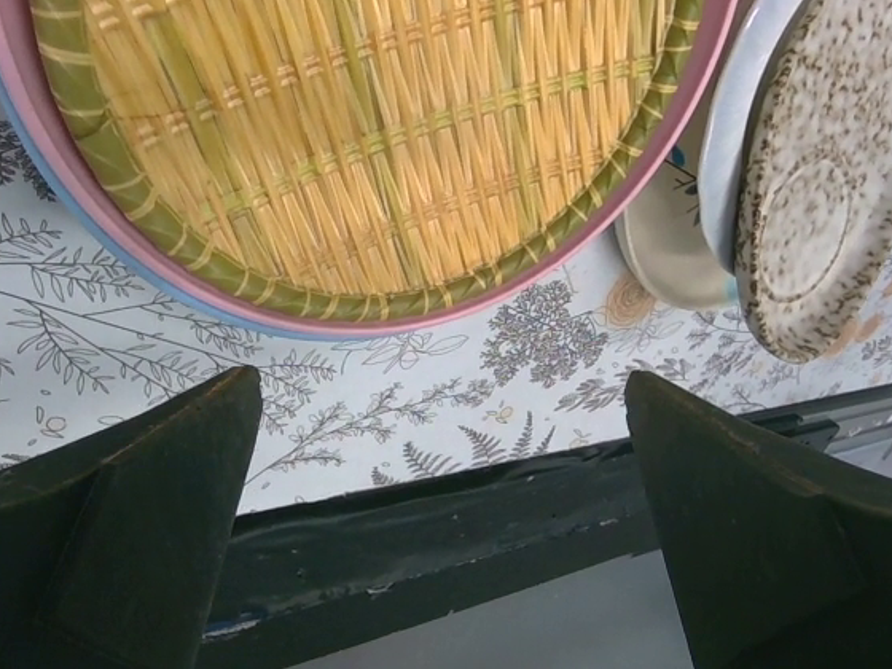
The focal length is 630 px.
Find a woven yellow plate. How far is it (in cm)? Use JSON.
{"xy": [356, 118], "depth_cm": 17.9}
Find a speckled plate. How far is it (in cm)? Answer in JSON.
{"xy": [840, 120], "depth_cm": 26.2}
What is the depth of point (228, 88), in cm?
15.6
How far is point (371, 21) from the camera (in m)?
0.165
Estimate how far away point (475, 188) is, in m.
0.207
